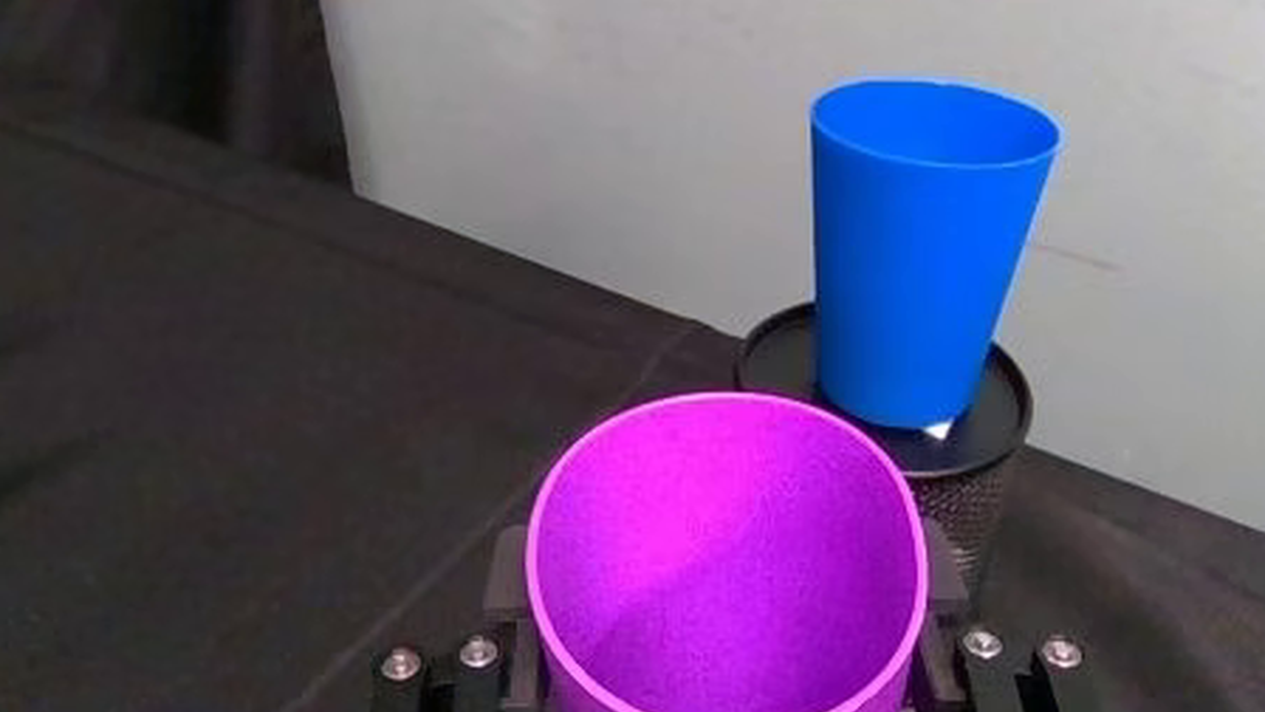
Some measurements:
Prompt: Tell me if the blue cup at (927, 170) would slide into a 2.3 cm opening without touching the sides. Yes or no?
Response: no

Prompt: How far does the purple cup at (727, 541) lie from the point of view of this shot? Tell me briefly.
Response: The depth is 16.9 cm.

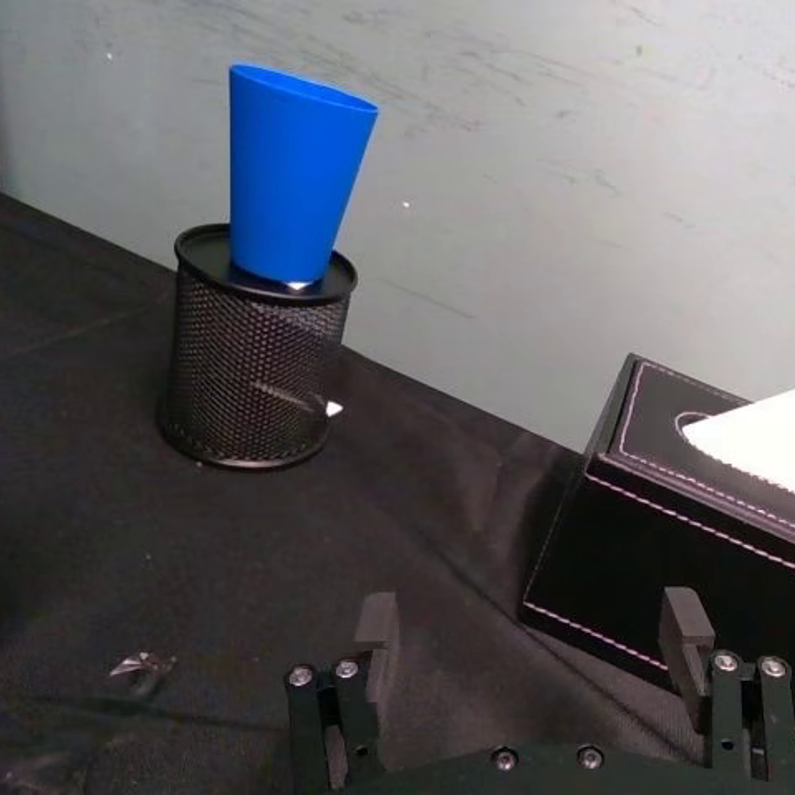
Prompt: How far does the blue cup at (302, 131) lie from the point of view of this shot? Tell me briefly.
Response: The depth is 26.3 cm.

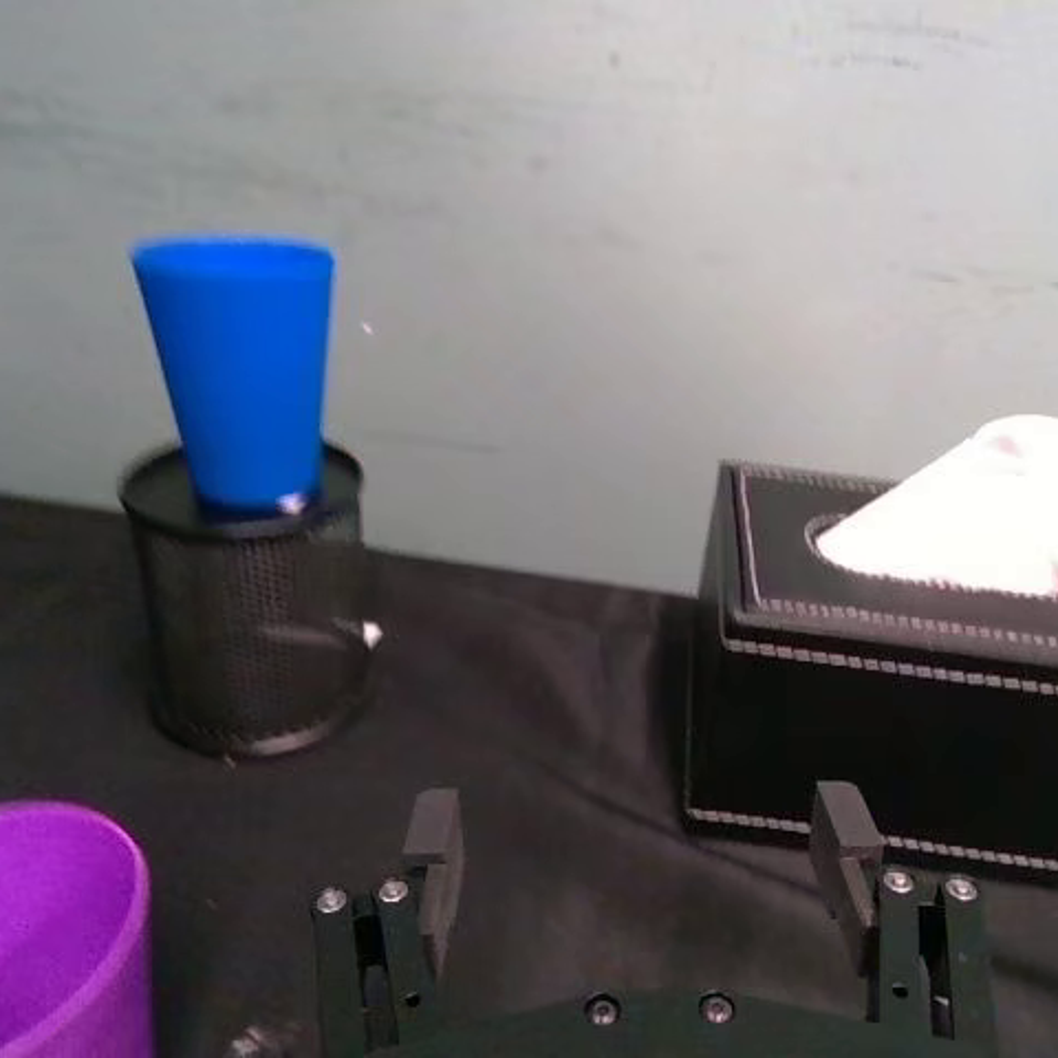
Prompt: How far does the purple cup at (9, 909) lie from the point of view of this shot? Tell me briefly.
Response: The depth is 20.0 cm.

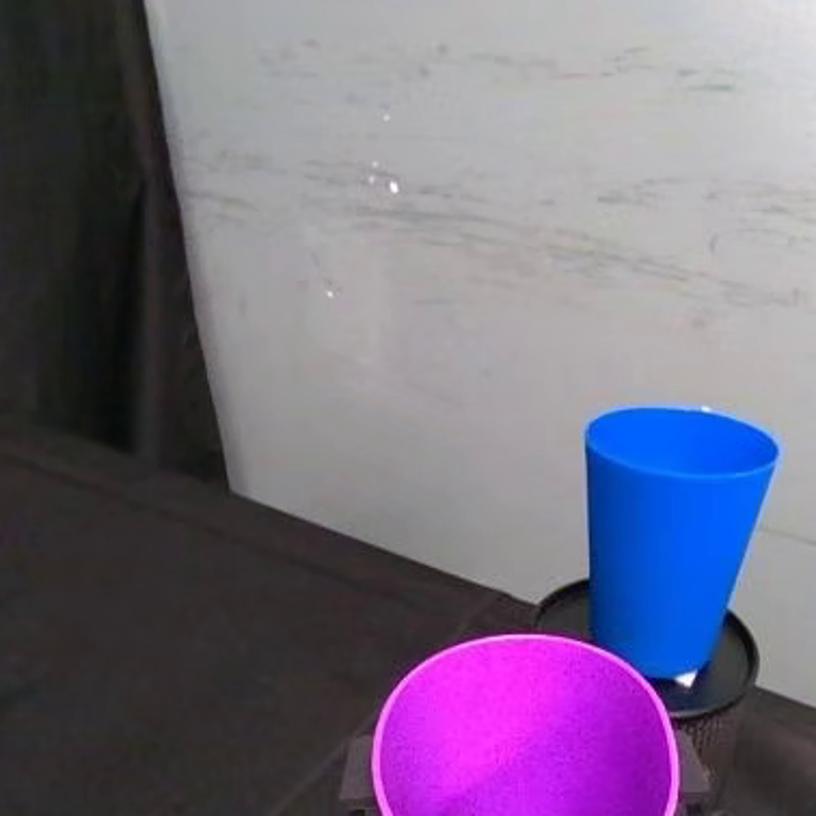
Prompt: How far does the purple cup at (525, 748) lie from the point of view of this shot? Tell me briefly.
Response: The depth is 16.7 cm.

